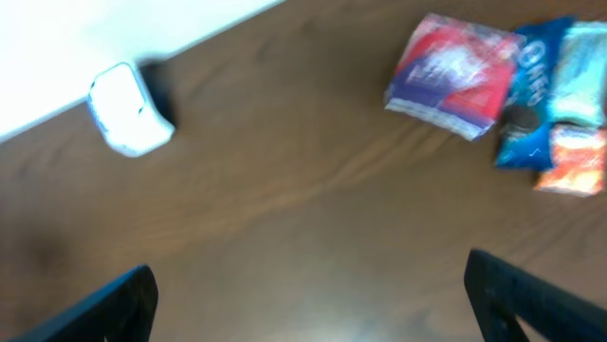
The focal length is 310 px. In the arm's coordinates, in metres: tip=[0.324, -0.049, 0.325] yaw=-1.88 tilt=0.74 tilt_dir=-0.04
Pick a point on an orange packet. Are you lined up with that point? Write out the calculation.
Orange packet: at (576, 179)
Going straight down, the gripper lands at: (363, 264)
Offset right in the picture ≈ 0.249 m
Offset up in the picture ≈ 0.095 m
Picture right, in the arm's axes = (cos(yaw), sin(yaw)) = (cos(-1.88), sin(-1.88)) = (-0.304, -0.953)
Picture up, in the arm's axes = (-sin(yaw), cos(yaw)) = (0.953, -0.304)
Move = offset right · picture right + offset up · picture up = 0.249 · (-0.304, -0.953) + 0.095 · (0.953, -0.304) = (0.015, -0.266) m
Goal = tip + move = (0.324, -0.049) + (0.015, -0.266) = (0.339, -0.315) m
Distance to move = √(0.015² + (-0.266)²) = 0.266 m
Lined up (within 0.02 m)? 0.266 ≥ 0.02, so no
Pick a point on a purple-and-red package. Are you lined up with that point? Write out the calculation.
Purple-and-red package: at (456, 67)
Going straight down, the gripper lands at: (363, 264)
Offset right in the picture ≈ 0.130 m
Offset up in the picture ≈ 0.234 m
Picture right, in the arm's axes = (cos(yaw), sin(yaw)) = (cos(-1.88), sin(-1.88)) = (-0.304, -0.953)
Picture up, in the arm's axes = (-sin(yaw), cos(yaw)) = (0.953, -0.304)
Move = offset right · picture right + offset up · picture up = 0.130 · (-0.304, -0.953) + 0.234 · (0.953, -0.304) = (0.183, -0.195) m
Goal = tip + move = (0.324, -0.049) + (0.183, -0.195) = (0.507, -0.244) m
Distance to move = √(0.183² + (-0.195)²) = 0.267 m
Lined up (within 0.02 m)? 0.267 ≥ 0.02, so no
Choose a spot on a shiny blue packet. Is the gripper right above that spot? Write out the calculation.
Shiny blue packet: at (525, 114)
Going straight down, the gripper lands at: (363, 264)
Offset right in the picture ≈ 0.207 m
Offset up in the picture ≈ 0.176 m
Picture right, in the arm's axes = (cos(yaw), sin(yaw)) = (cos(-1.88), sin(-1.88)) = (-0.304, -0.953)
Picture up, in the arm's axes = (-sin(yaw), cos(yaw)) = (0.953, -0.304)
Move = offset right · picture right + offset up · picture up = 0.207 · (-0.304, -0.953) + 0.176 · (0.953, -0.304) = (0.105, -0.251) m
Goal = tip + move = (0.324, -0.049) + (0.105, -0.251) = (0.429, -0.300) m
Distance to move = √(0.105² + (-0.251)²) = 0.272 m
Lined up (within 0.02 m)? 0.272 ≥ 0.02, so no
